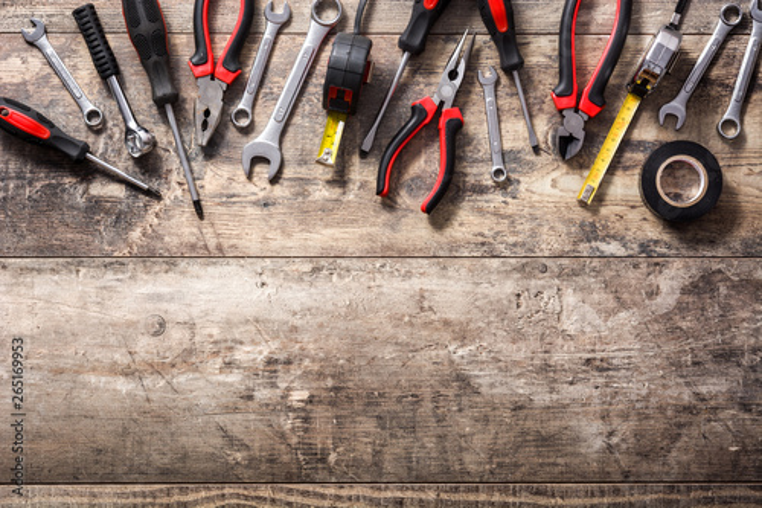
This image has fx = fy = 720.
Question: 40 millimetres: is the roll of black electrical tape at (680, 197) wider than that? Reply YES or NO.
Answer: YES.

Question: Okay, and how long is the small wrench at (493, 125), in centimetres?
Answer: It's about 10.1 centimetres long.

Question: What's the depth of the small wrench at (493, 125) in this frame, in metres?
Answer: 0.637 metres or so.

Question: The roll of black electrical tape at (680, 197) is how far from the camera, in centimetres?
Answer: I'd estimate 63.4 centimetres.

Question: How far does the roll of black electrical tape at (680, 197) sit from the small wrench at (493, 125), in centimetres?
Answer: roughly 17.6 centimetres

